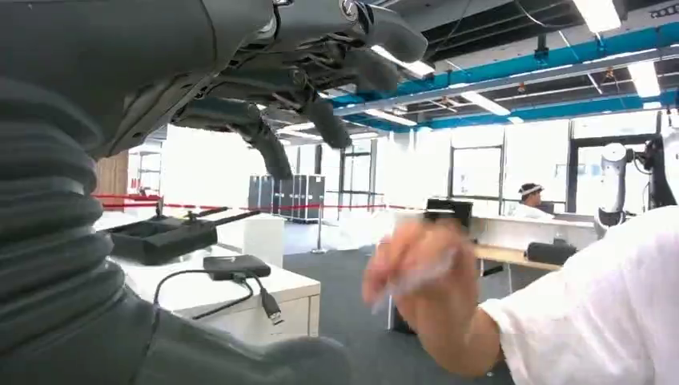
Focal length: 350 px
Assess if pixel x=494, y=264 is at a larger distance from the camera than pixel x=655, y=177. (Y/N)
Y

